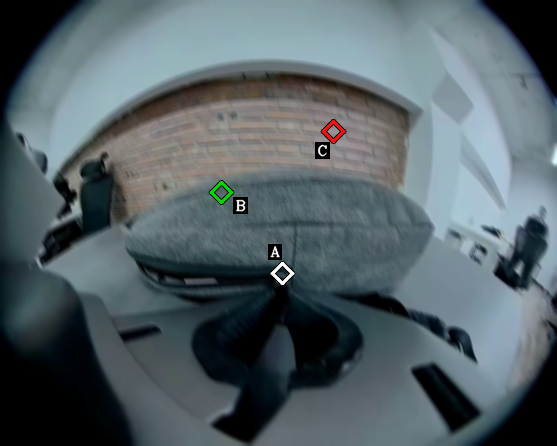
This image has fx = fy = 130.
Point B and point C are 73 cm apart.
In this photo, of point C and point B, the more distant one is point C.
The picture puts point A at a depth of 8 cm.
